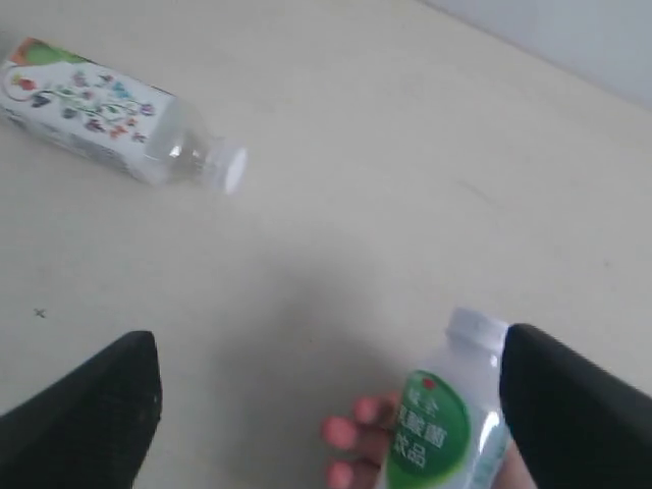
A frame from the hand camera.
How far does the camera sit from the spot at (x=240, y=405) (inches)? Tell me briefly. The estimated depth of the spot at (x=240, y=405) from the camera is 14 inches.
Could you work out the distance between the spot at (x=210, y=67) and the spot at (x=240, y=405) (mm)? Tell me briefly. The spot at (x=210, y=67) and the spot at (x=240, y=405) are 273 millimeters apart.
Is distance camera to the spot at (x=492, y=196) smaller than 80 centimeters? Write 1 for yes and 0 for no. 1
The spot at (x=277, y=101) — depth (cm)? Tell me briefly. The spot at (x=277, y=101) is at a depth of 42 centimeters.
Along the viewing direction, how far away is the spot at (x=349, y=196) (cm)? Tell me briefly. The spot at (x=349, y=196) sits 41 centimeters from the camera.
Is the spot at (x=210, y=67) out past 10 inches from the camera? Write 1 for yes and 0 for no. 1
